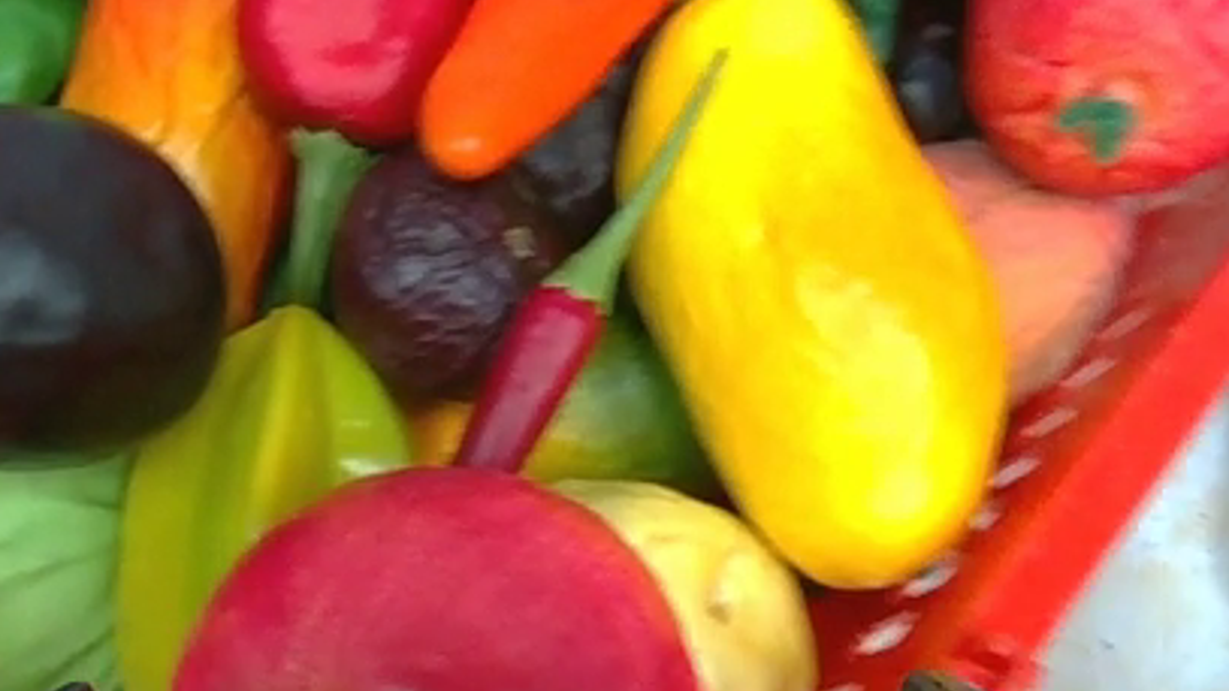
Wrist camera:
The real-world width of the food is close to 59 mm.
The longest measurement of the food is around 111 mm.
From the viewpoint of this photo, the food is 228 mm away.
